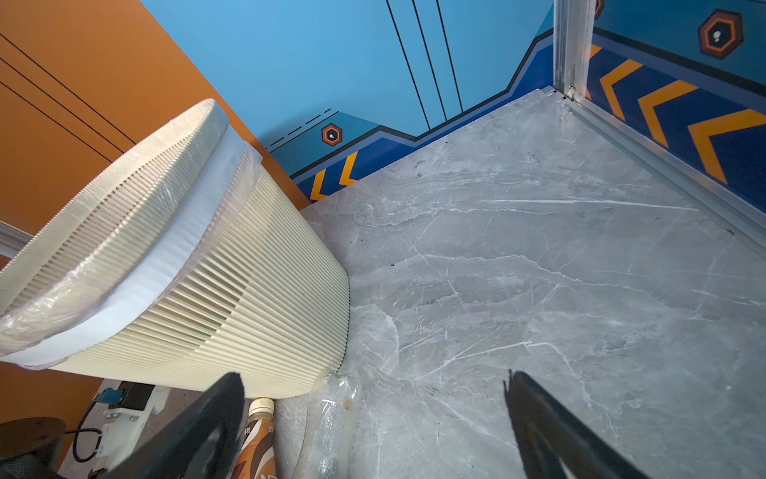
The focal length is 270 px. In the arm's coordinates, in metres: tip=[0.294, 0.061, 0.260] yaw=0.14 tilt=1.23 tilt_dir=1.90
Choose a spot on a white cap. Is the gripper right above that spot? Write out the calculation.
White cap: pixel (261, 404)
Going straight down, the gripper lands at: (485, 446)
Gap right in the image ≈ -0.280 m
Gap up in the image ≈ 0.053 m
Image right, in the arm's axes = (cos(yaw), sin(yaw)) = (cos(0.14), sin(0.14)) = (0.990, 0.140)
Image up, in the arm's axes = (-sin(yaw), cos(yaw)) = (-0.140, 0.990)
Move = gap right * image right + gap up * image up = -0.280 * (0.990, 0.140) + 0.053 * (-0.140, 0.990) = (-0.285, 0.013) m
Goal = tip + move = (0.294, 0.061) + (-0.285, 0.013) = (0.009, 0.074) m
Distance to move = sqrt((-0.285)^2 + 0.013^2) = 0.285 m
Lined up (within 0.02 m)? 0.285 >= 0.02, so no
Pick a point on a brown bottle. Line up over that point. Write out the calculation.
Brown bottle: pixel (256, 463)
Going straight down, the gripper lands at: (485, 446)
Gap right in the image ≈ -0.253 m
Gap up in the image ≈ -0.008 m
Image right, in the arm's axes = (cos(yaw), sin(yaw)) = (cos(0.14), sin(0.14)) = (0.990, 0.140)
Image up, in the arm's axes = (-sin(yaw), cos(yaw)) = (-0.140, 0.990)
Move = gap right * image right + gap up * image up = -0.253 * (0.990, 0.140) + (-0.008) * (-0.140, 0.990) = (-0.249, -0.043) m
Goal = tip + move = (0.294, 0.061) + (-0.249, -0.043) = (0.045, 0.018) m
Distance to move = sqrt((-0.249)^2 + (-0.043)^2) = 0.253 m
Lined up to begin with (within 0.02 m)? 0.253 >= 0.02, so no
